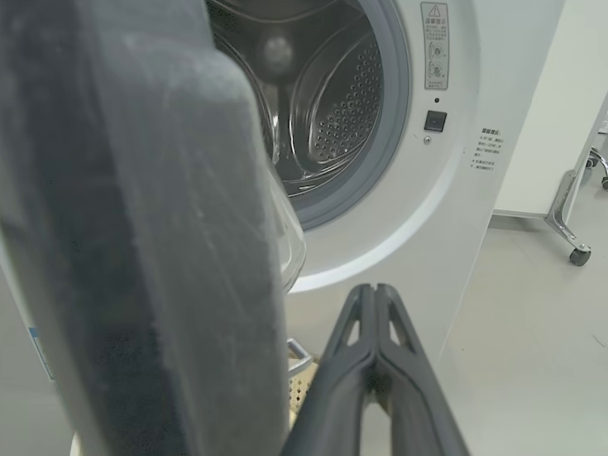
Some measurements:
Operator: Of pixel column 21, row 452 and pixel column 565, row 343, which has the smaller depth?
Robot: Pixel column 21, row 452.
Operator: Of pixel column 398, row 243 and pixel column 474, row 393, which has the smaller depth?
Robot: Pixel column 398, row 243.
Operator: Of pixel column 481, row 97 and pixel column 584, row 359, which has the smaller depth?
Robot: Pixel column 481, row 97.
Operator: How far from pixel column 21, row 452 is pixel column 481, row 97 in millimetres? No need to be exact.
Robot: Looks like 708 mm.
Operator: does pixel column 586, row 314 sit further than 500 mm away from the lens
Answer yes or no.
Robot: Yes.
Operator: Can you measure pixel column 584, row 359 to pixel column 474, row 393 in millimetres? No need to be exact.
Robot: Somewhere around 284 mm.
